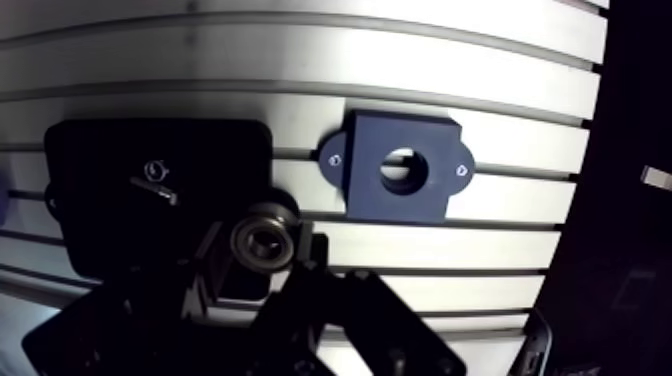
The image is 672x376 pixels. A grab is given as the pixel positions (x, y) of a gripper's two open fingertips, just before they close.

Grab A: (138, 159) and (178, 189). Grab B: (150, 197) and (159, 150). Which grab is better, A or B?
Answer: B

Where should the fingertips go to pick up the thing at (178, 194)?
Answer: [[135, 149], [193, 214]]

